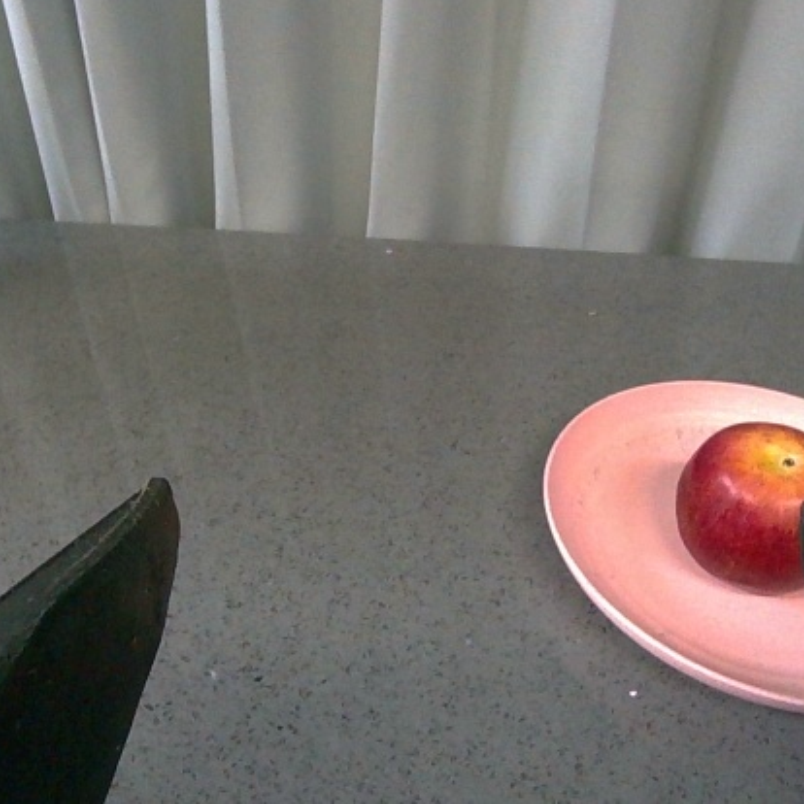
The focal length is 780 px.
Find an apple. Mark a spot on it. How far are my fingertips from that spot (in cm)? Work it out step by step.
Where the fingertips would meet: at (478, 512), depth ≈ 10.2 cm
Apple: at (746, 482), depth ≈ 35.6 cm
Ahead = object depth − fingertip depth = 35.6 − 10.2 = 25.4 cm
Right of the fingertips ≈ 14.6 cm
Down from the fingertips ≈ 4.0 cm
Distance = √(ahead² + right² + down²) = √(25.4² + 14.6² + 4.0²) = 29.6 cm
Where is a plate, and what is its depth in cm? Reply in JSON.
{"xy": [672, 614], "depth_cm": 37.1}
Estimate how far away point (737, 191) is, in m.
0.686
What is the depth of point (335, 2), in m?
0.657
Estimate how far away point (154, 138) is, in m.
0.736
